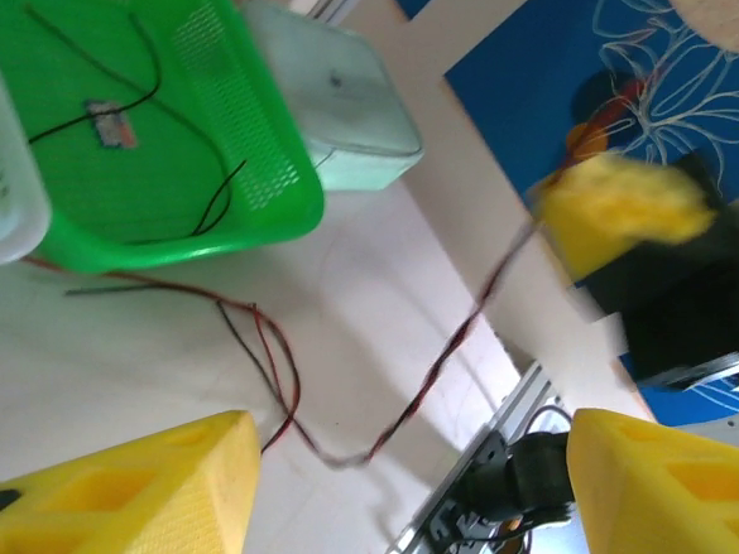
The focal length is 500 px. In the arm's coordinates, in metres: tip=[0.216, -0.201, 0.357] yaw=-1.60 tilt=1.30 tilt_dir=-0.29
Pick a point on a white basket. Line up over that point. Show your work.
White basket: pixel (23, 200)
Where the gripper would land: below the image
Offset right in the image ~ -0.103 m
Offset up in the image ~ 0.187 m
Image right, in the arm's axes = (cos(yaw), sin(yaw)) = (cos(-1.60), sin(-1.60)) = (-0.029, -1.000)
Image up, in the arm's axes = (-sin(yaw), cos(yaw)) = (1.000, -0.029)
Move = offset right * image right + offset up * image up = -0.103 * (-0.029, -1.000) + 0.187 * (1.000, -0.029) = (0.190, 0.098) m
Target = tip + move = (0.216, -0.201) + (0.190, 0.098) = (0.406, -0.103) m
Length of the move = sqrt(0.190**2 + 0.098**2) = 0.214 m
Lined up before the move (within 0.02 m)? 0.214 >= 0.02, so no
